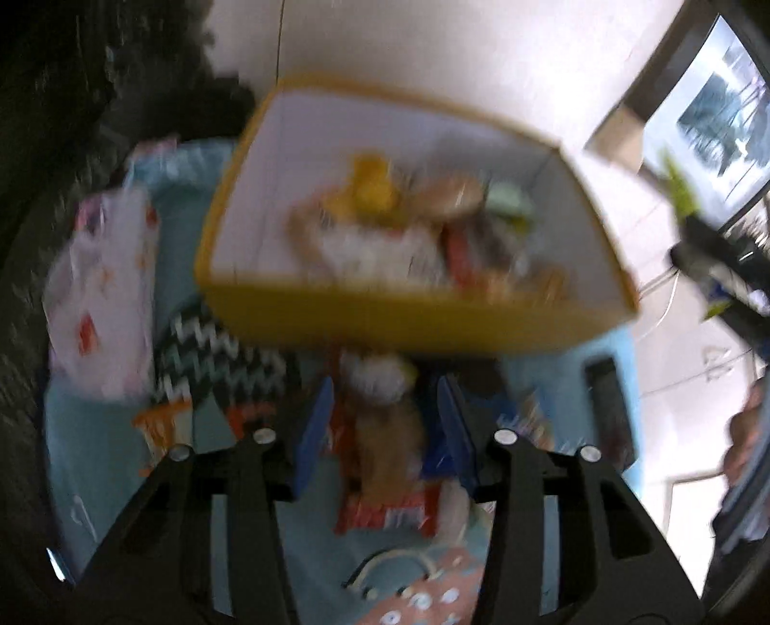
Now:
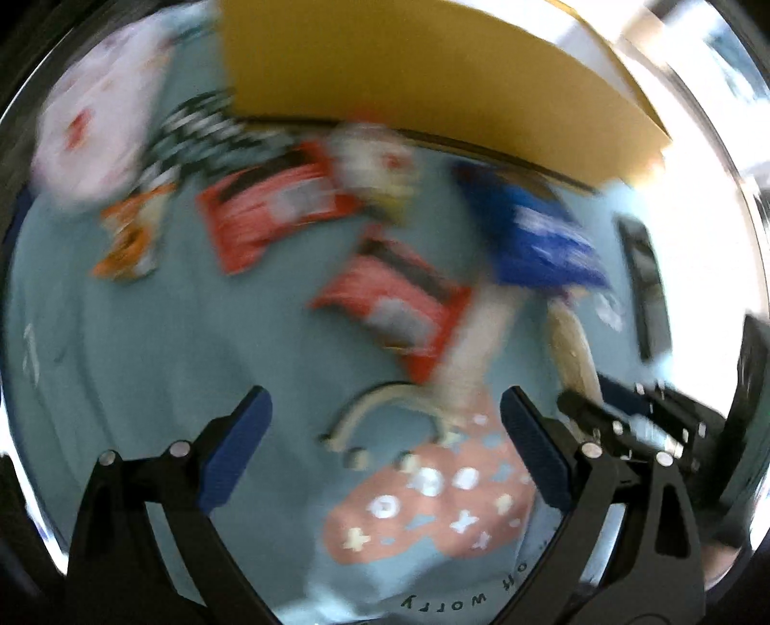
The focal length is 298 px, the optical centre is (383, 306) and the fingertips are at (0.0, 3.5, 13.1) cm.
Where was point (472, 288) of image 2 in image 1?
[444, 481]
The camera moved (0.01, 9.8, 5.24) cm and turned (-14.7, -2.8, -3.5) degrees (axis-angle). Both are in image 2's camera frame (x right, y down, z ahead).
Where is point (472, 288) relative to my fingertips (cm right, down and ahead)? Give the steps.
Match in image 1: (444, 481)
Lens distortion: too large to triangulate
Estimated depth ≈ 16.1 cm
Right of the camera ≈ 5.0 cm
Down from the camera ≈ -1.0 cm
Offset = (right, down, depth) − fingertips = (5.0, -1.0, 16.1) − (0.0, 3.5, 13.1) = (5.0, -4.5, 3.0) cm
Between the fingers? no
